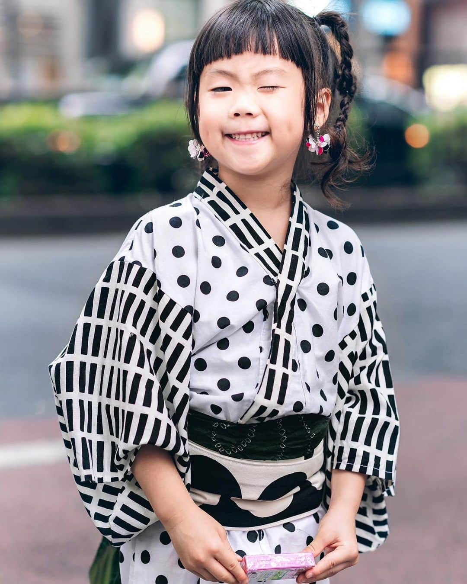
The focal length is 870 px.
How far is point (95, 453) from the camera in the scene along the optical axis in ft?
4.97

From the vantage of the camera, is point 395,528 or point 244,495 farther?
point 395,528

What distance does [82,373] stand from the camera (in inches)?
60.1

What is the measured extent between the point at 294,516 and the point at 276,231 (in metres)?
0.53

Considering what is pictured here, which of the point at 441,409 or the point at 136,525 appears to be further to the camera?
the point at 441,409

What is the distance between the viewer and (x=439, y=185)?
12.2 metres

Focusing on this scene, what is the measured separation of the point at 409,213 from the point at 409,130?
1.71 m

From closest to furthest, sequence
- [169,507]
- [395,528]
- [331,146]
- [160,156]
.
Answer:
[169,507], [331,146], [395,528], [160,156]

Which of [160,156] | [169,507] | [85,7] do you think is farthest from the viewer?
[85,7]

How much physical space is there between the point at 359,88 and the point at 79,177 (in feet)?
28.7

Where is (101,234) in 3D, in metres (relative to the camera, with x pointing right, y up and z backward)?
(-1.45, 0.63, -9.58)

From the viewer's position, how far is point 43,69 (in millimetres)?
21500

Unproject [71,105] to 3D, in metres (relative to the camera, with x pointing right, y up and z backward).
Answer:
(-2.14, 2.46, -11.52)

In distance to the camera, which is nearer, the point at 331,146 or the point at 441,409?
the point at 331,146

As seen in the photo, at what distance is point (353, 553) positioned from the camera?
1.55m

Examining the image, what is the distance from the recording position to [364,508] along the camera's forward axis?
174 cm

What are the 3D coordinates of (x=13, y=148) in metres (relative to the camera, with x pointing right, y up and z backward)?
(-2.47, 1.61, -9.80)

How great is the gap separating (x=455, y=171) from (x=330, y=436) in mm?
11098

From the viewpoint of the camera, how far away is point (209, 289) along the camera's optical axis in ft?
4.93

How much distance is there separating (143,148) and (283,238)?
8.76 meters

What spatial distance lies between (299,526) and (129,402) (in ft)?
1.34

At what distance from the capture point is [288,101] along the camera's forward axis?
5.05ft

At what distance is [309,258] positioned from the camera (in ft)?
5.29
